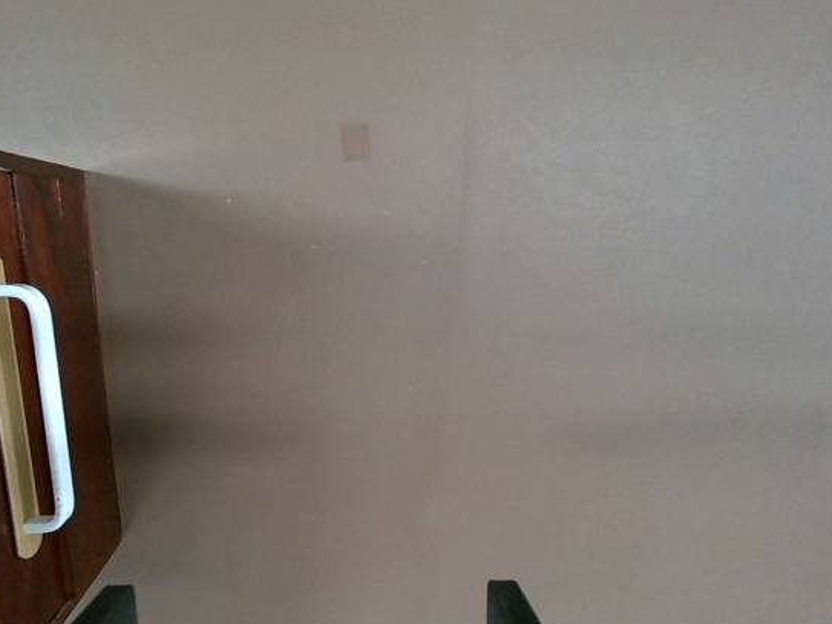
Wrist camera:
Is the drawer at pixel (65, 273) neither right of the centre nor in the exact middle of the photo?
yes

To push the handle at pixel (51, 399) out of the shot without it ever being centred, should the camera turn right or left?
right

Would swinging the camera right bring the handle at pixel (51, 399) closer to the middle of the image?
no

